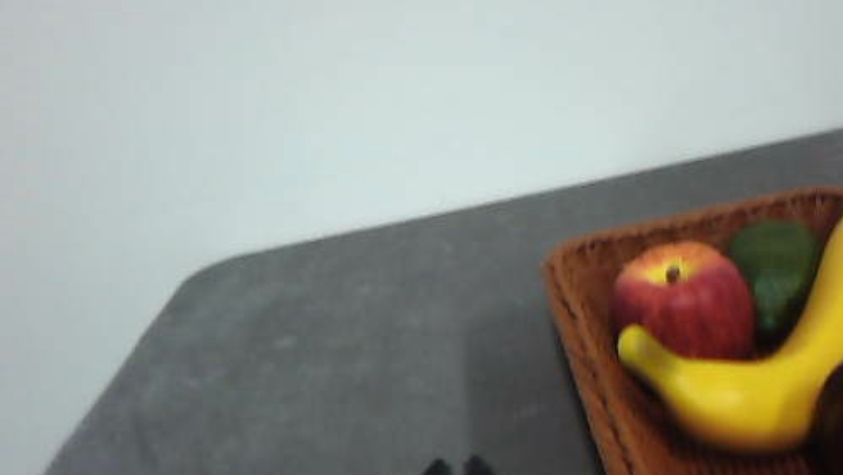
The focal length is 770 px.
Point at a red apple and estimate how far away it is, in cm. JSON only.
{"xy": [685, 291], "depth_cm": 35.7}
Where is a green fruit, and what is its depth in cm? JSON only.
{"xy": [774, 252], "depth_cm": 40.0}
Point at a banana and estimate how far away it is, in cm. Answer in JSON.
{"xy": [747, 406], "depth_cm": 31.5}
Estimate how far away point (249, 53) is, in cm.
67.2
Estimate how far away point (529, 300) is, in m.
0.547
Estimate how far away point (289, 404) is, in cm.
48.2
